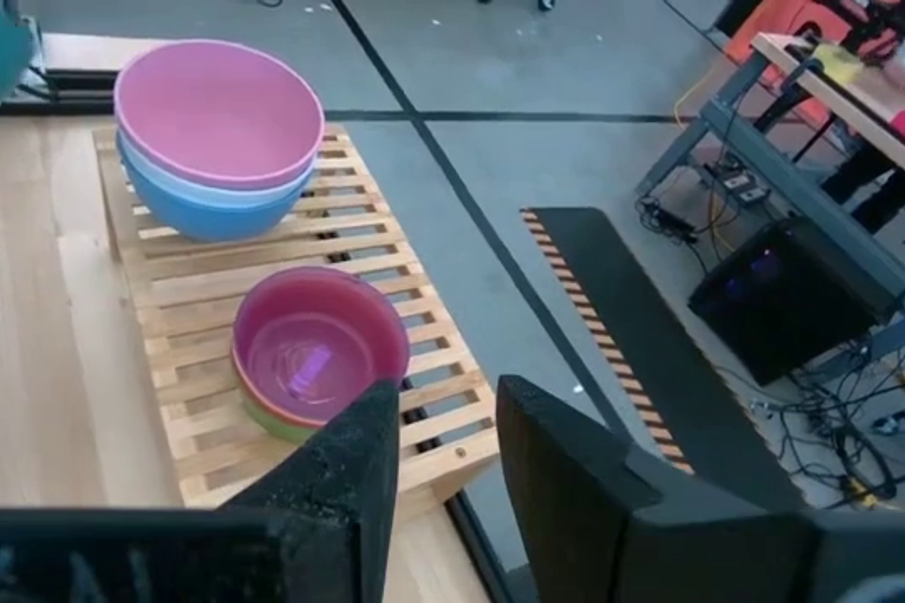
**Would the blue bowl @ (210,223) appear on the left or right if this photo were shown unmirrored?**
left

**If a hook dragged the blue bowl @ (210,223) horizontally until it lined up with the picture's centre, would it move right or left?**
right

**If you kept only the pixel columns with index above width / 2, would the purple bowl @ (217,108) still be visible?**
no

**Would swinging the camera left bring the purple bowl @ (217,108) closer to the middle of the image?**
yes

